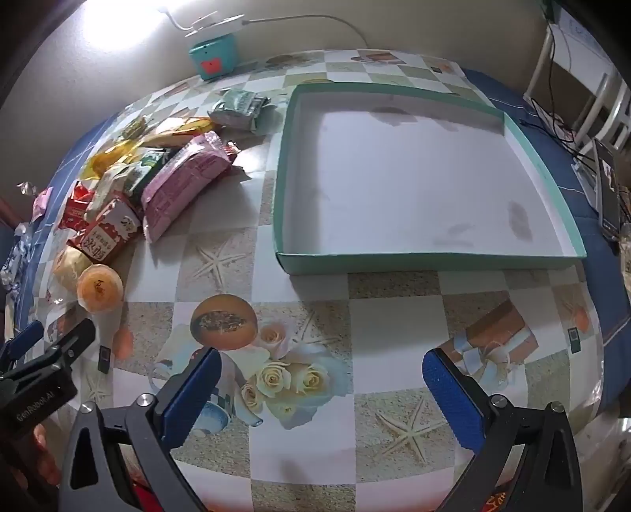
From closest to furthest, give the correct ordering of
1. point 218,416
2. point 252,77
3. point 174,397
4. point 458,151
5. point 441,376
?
point 174,397, point 441,376, point 218,416, point 458,151, point 252,77

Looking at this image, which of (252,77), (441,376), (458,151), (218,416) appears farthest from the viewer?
(252,77)

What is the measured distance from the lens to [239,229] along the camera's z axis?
0.598 ft

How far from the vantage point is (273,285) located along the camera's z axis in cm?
16.4

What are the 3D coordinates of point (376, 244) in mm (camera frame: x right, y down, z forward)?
(40, -24, 168)

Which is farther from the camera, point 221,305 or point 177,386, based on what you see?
point 221,305

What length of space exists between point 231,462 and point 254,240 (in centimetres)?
16.2

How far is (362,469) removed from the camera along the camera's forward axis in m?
0.11

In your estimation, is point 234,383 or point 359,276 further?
point 359,276

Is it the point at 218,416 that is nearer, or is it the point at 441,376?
the point at 441,376

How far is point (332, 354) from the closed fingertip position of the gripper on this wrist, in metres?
0.02

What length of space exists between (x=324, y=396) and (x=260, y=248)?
0.11 meters

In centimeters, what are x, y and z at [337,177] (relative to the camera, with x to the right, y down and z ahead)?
(1.5, -8.5, 19.2)

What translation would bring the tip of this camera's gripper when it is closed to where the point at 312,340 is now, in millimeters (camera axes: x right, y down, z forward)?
(-6, 3, 19)

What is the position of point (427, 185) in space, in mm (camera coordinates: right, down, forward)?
(94, -80, 186)

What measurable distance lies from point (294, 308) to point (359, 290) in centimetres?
4.4

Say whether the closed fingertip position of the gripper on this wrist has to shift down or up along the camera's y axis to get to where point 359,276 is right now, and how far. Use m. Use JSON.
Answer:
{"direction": "up", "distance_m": 0.037}

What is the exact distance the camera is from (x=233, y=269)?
0.557ft

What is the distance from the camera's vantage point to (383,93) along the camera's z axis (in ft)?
0.72

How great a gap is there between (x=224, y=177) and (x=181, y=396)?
0.656ft

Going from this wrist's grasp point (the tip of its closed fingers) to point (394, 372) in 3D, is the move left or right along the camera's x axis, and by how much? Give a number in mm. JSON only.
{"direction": "right", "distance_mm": 45}

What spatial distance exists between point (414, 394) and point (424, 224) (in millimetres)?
124

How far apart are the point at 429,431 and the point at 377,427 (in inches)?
1.37

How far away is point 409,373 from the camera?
0.14 metres

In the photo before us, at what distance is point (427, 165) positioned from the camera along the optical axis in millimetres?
195

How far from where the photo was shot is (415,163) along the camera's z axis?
196mm

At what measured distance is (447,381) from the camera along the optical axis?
8.1 cm
